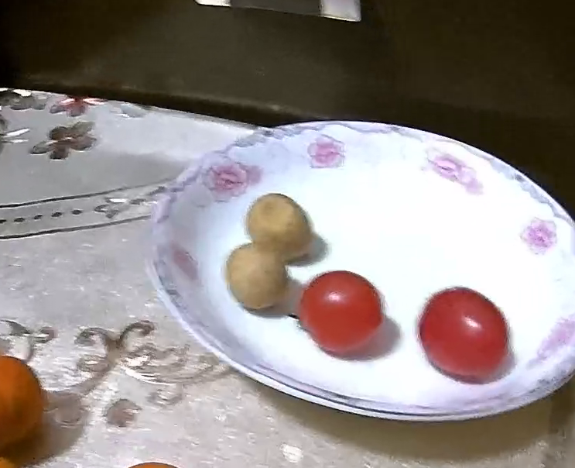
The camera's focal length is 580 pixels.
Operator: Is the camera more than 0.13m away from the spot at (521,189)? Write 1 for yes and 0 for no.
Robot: 1
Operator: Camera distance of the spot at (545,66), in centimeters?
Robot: Around 26.2cm.
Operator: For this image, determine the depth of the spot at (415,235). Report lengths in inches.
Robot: Around 10.2in.
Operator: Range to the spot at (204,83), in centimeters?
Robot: Around 34.8cm.
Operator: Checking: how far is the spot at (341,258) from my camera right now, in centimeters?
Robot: Around 24.5cm.
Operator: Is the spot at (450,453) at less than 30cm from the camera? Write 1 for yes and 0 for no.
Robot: 1
